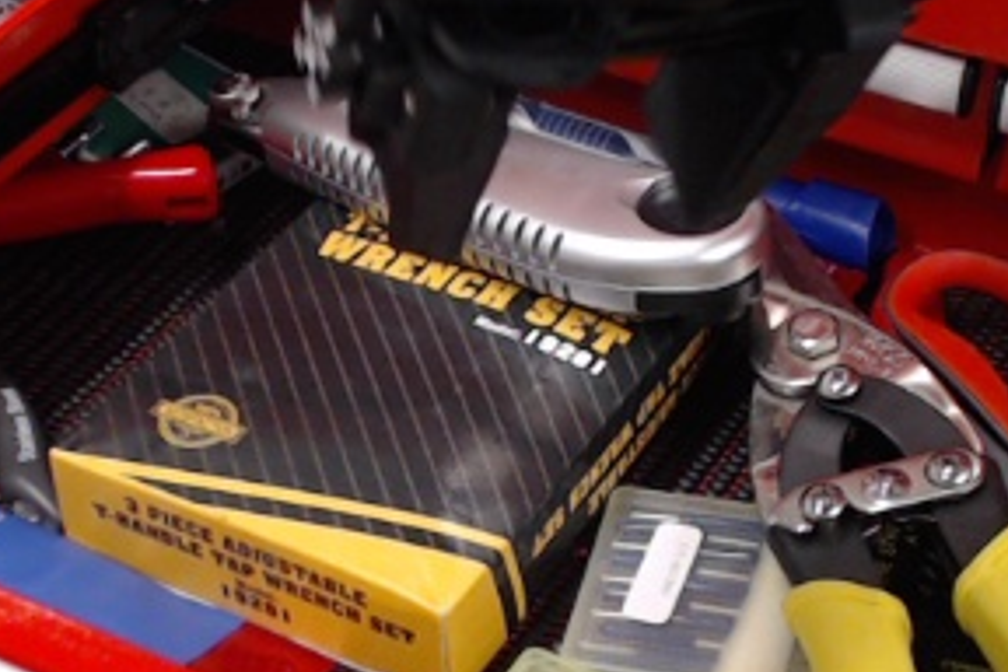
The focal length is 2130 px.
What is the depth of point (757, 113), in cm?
33.6
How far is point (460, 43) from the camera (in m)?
0.288
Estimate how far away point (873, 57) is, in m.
0.318
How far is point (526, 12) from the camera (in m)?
0.298
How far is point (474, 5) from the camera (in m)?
0.287
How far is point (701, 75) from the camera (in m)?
0.349
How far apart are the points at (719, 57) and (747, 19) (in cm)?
2.9
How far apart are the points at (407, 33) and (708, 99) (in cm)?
7.9
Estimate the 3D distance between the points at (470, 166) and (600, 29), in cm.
2.6
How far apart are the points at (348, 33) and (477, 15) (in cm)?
1.8
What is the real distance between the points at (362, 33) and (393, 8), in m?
0.007
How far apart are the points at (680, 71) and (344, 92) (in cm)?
8.3
